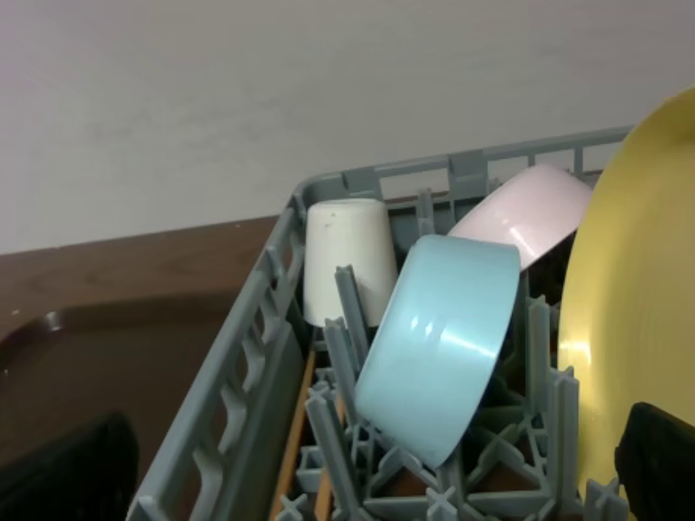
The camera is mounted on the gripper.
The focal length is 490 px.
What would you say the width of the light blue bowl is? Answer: Approximately 2.0 inches
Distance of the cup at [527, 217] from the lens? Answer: Approximately 11.3 inches
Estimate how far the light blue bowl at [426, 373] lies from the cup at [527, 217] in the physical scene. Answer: Approximately 5.1 inches
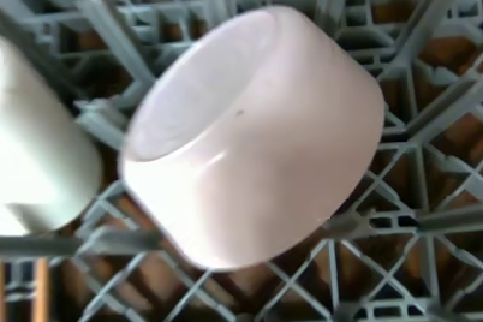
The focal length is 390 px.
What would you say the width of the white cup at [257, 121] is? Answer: Approximately 3.8 inches
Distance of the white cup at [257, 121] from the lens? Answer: Approximately 5.0 inches
